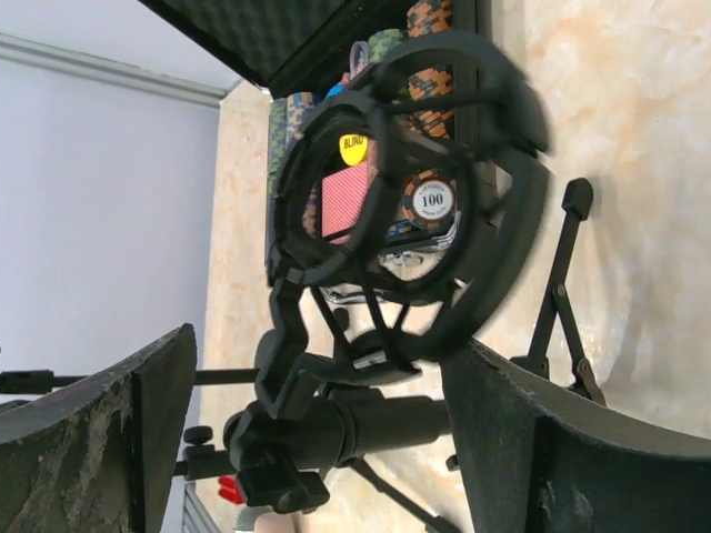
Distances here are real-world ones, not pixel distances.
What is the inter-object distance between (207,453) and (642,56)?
36.3 cm

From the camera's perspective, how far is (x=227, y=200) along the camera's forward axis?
2.562 feet

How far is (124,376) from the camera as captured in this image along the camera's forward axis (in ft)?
0.32

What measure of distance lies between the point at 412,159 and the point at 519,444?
68 millimetres

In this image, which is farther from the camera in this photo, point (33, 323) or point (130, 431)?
point (33, 323)

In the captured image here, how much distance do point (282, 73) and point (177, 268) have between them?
1.542ft

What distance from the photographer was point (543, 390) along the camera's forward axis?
96 mm

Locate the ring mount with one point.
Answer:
(509,221)

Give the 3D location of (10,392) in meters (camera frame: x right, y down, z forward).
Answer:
(-0.314, 0.115, 0.417)

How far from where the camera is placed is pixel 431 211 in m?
0.33

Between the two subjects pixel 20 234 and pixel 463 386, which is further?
pixel 20 234

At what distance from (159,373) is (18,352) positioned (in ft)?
2.58

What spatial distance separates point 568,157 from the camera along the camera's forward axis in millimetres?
279

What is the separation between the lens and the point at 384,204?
0.394 ft

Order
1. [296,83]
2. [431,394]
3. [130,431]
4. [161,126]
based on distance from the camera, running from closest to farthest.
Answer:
[130,431], [431,394], [296,83], [161,126]

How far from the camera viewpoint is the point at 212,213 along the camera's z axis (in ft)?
2.96

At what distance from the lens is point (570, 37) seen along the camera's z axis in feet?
0.93

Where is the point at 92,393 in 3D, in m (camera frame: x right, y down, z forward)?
(-0.050, 0.024, 0.087)
